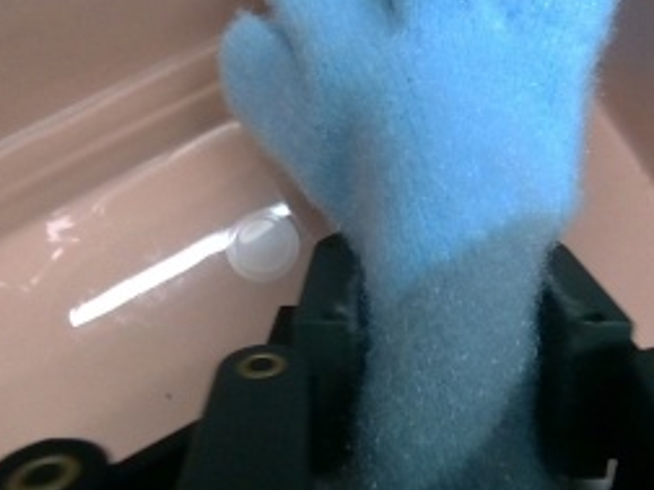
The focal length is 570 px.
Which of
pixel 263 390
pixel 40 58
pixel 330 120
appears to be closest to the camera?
pixel 263 390

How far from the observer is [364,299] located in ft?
0.274

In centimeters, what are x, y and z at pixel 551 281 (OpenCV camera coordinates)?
(3.3, 0.5, 7.9)

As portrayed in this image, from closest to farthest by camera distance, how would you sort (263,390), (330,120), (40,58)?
(263,390), (330,120), (40,58)

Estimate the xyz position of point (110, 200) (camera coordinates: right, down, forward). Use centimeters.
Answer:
(-5.2, -1.1, 14.2)

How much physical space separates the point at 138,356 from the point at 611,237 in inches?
4.59

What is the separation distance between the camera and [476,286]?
7.7 centimetres

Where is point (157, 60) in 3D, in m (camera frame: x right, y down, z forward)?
(-0.041, -0.046, 0.144)

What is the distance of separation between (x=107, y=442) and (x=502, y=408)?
9.3cm

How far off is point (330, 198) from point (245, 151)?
0.056m

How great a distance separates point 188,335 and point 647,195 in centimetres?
11.8

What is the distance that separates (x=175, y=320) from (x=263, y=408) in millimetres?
76

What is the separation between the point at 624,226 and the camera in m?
0.133

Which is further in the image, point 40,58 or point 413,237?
point 40,58

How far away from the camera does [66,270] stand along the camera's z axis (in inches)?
5.46

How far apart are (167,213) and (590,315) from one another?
0.332ft

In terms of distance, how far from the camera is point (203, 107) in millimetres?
145

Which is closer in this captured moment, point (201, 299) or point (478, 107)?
point (478, 107)

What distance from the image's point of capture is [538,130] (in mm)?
81

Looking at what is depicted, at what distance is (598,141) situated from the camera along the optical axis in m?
0.138

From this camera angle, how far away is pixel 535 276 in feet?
0.260

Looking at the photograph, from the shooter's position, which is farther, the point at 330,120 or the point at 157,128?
the point at 157,128

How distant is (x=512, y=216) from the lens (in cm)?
7.8
